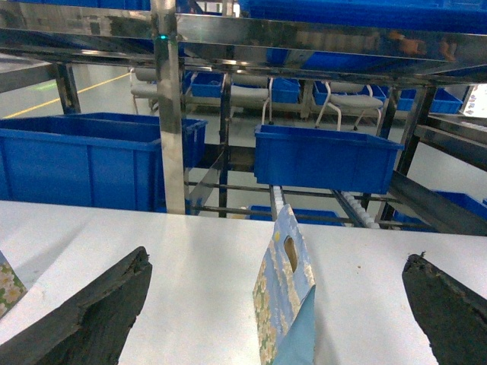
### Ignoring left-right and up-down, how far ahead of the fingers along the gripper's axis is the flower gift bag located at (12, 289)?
19.7cm

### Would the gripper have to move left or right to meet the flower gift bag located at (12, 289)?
left

